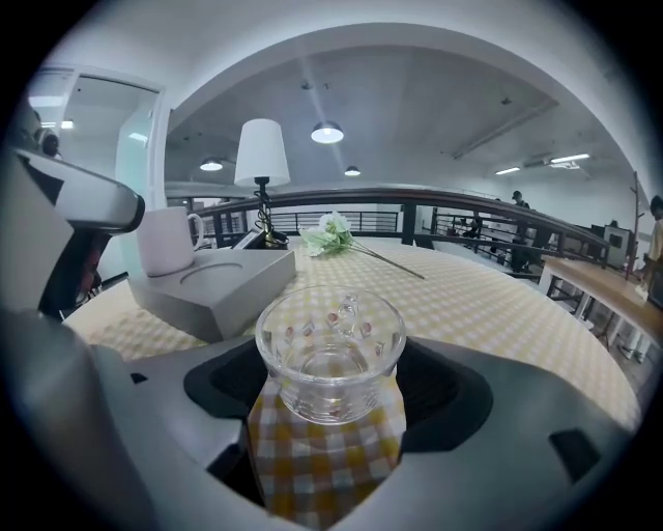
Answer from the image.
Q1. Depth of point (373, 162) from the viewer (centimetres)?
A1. 425 centimetres

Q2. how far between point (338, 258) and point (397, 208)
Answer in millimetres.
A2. 5337 millimetres

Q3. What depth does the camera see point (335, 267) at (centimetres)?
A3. 32 centimetres

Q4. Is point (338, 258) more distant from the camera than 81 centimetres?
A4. no

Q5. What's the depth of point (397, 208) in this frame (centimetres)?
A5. 488 centimetres

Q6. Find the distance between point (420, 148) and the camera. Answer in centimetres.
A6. 358 centimetres

